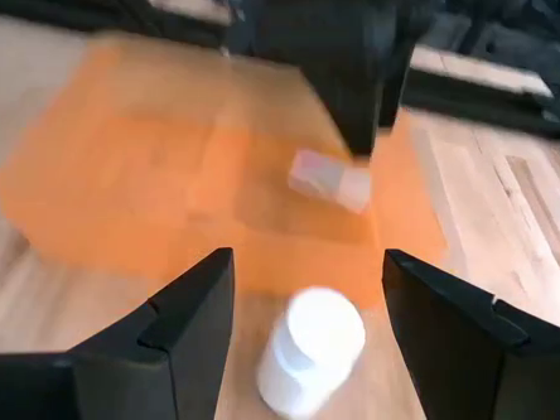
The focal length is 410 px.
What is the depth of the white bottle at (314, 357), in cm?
18.9
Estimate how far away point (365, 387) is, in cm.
23.9
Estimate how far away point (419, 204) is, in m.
0.264
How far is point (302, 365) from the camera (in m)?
0.180
